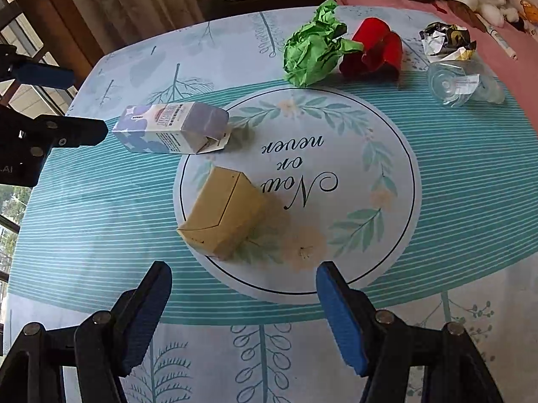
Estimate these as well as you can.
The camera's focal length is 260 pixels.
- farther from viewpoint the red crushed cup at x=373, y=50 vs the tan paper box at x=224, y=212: The red crushed cup
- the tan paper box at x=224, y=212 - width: 4.5 cm
